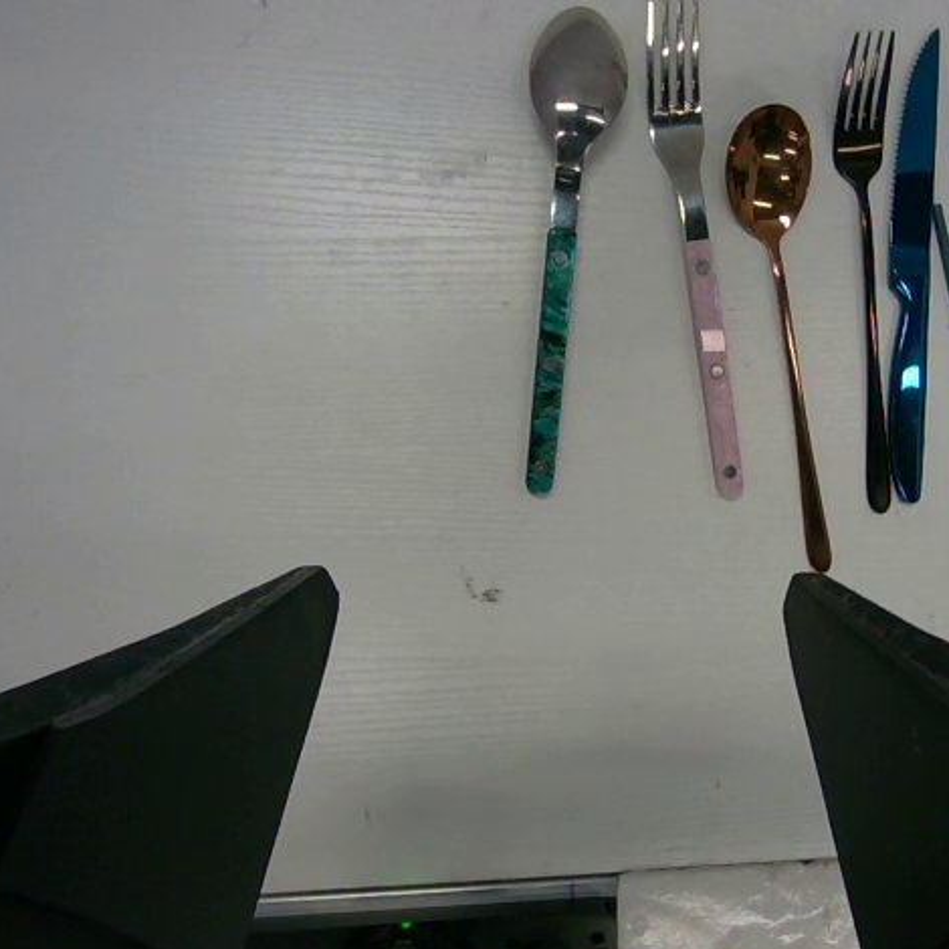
Input: To slide the copper spoon seen at (768, 178) away from the centre of the photo, which side of it should I push, left or right?
A) left
B) right
Output: A
Input: From the camera's view, which of left or right makes the statement 'the blue knife seen at (913, 281) lies to the ___ of the pink-handled fork seen at (699, 261)' untrue?
A) left
B) right
Output: A
Input: If a tape measure were stretched from the black fork seen at (871, 261) to the pink-handled fork seen at (699, 261), which way would it unroll in the image, right or left?
A) right
B) left
Output: B
Input: Would cropping away the right half of this picture keep the blue knife seen at (913, 281) in view?
A) yes
B) no
Output: B
Input: From the wrist camera's view, which side of the black fork seen at (871, 261) faces away from the gripper: left or right?
A) left
B) right
Output: B
